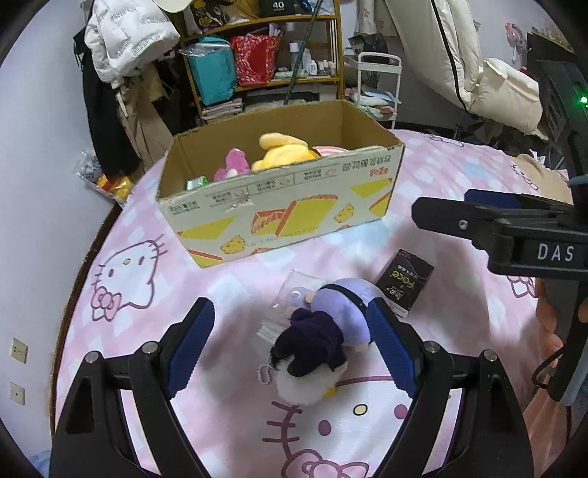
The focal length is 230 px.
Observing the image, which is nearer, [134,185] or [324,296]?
[324,296]

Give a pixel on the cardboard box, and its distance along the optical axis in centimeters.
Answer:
[283,206], 21.4 centimeters

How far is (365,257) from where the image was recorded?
0.824 feet

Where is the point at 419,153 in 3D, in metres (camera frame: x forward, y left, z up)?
(0.382, -0.259, 0.173)

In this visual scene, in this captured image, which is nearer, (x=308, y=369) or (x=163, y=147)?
(x=308, y=369)

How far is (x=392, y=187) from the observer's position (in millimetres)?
242

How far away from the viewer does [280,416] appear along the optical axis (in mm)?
157

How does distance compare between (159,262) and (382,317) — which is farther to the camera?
(159,262)

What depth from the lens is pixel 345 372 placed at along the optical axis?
177 mm

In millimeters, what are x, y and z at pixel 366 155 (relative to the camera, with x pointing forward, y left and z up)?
(191, -69, 77)

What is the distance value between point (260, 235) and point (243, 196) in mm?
57

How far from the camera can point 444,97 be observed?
25.35 inches

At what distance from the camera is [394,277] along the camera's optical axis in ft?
0.71

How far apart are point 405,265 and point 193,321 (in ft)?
0.70

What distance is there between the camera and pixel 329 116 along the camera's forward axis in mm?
293

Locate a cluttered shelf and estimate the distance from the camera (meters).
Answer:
(265, 63), 0.764 meters

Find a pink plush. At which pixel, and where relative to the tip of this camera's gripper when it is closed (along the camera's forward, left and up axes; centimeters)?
(233, 164), offset (14.8, 7.4, 13.3)

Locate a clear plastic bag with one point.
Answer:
(294,291)

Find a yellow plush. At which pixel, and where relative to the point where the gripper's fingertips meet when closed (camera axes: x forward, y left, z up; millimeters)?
(283, 151), offset (97, 8, 128)

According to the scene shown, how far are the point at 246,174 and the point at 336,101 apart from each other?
0.20 meters

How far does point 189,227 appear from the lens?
19.8cm

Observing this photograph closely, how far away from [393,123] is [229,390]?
1098 millimetres
